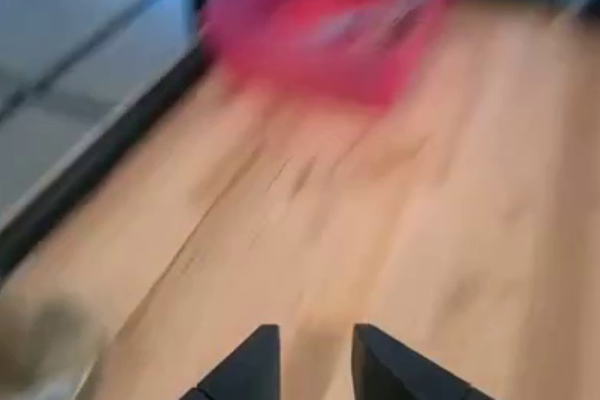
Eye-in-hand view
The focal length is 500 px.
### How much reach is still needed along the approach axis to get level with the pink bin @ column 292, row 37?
35.0cm.

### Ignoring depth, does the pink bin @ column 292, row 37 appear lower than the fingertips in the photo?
No.

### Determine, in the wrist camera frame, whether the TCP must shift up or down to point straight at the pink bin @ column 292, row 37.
Up.

